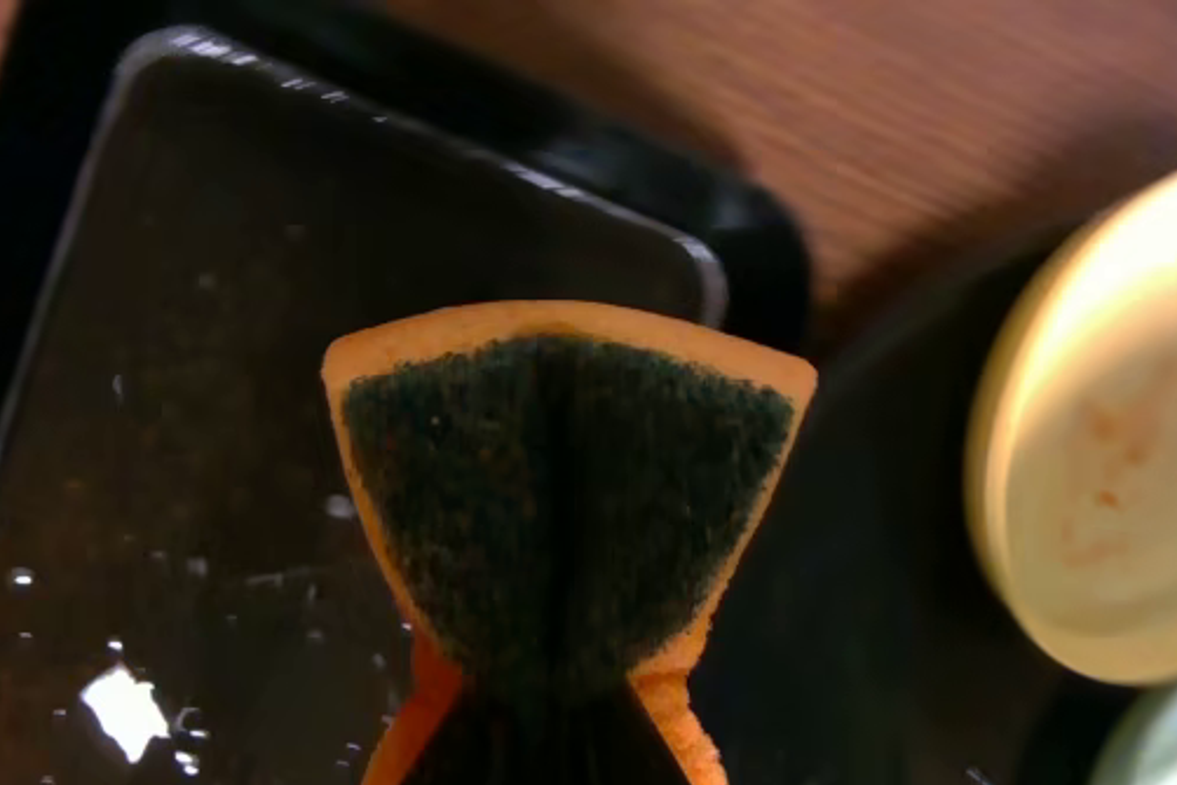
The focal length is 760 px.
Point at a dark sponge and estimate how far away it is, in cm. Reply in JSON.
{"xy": [566, 455], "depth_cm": 8.0}
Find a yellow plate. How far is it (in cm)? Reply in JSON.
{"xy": [1128, 425], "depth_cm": 26.8}
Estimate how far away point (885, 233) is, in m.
0.251
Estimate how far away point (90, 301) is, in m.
0.182
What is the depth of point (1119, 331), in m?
0.256
